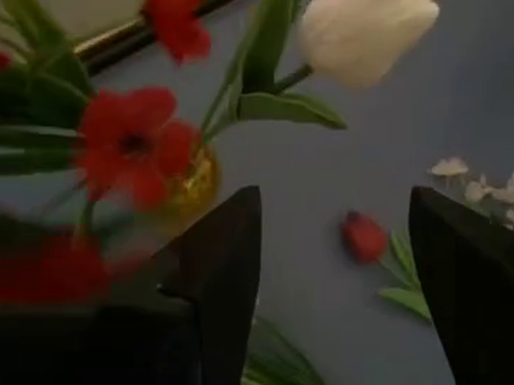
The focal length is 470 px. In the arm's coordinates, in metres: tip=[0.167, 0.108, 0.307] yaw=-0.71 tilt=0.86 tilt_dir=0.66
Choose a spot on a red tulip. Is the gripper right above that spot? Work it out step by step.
Red tulip: pixel (362, 233)
Spot straight below the gripper: (228, 329)
Offset right in the picture ≈ 0.112 m
Offset up in the picture ≈ 0.079 m
Picture right, in the arm's axes = (cos(yaw), sin(yaw)) = (cos(-0.71), sin(-0.71)) = (0.758, -0.652)
Picture up, in the arm's axes = (-sin(yaw), cos(yaw)) = (0.652, 0.758)
Move = offset right × picture right + offset up × picture up = 0.112 × (0.758, -0.652) + 0.079 × (0.652, 0.758) = (0.136, -0.013) m
Target = tip + move = (0.167, 0.108) + (0.136, -0.013) = (0.303, 0.095) m
Distance to move = √(0.136² + (-0.013)²) = 0.137 m
Lined up (within 0.02 m)? 0.137 ≥ 0.02, so no
